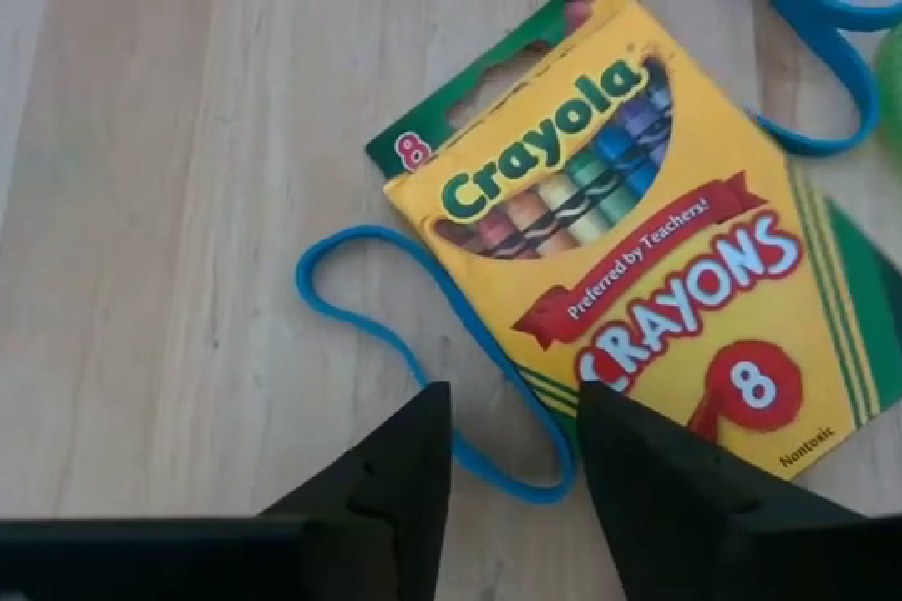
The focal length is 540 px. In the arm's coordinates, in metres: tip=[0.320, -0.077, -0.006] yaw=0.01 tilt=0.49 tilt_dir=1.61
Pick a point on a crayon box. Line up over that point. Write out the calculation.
Crayon box: pixel (665, 269)
Spot straight below the gripper: (516, 400)
Offset right in the picture ≈ 0.028 m
Offset up in the picture ≈ 0.026 m
Picture right, in the arm's axes = (cos(yaw), sin(yaw)) = (cos(0.01), sin(0.01)) = (1.000, 0.010)
Picture up, in the arm's axes = (-sin(yaw), cos(yaw)) = (-0.010, 1.000)
Move = offset right × picture right + offset up × picture up = 0.028 × (1.000, 0.010) + 0.026 × (-0.010, 1.000) = (0.028, 0.026) m
Goal = tip + move = (0.320, -0.077) + (0.028, 0.026) = (0.348, -0.051) m
Length of the move = √(0.028² + 0.026²) = 0.038 m
Lined up to begin with (within 0.02 m)? 0.038 ≥ 0.02, so no
